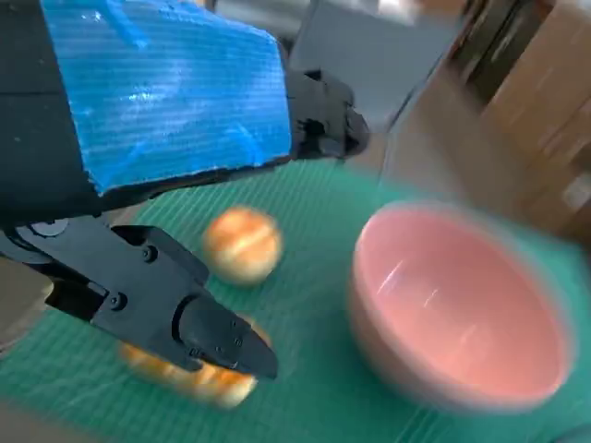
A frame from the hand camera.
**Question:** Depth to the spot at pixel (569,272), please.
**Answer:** 20.0 in

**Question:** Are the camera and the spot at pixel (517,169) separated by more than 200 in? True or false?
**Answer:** false

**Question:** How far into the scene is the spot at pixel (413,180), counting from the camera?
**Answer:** 71.8 in

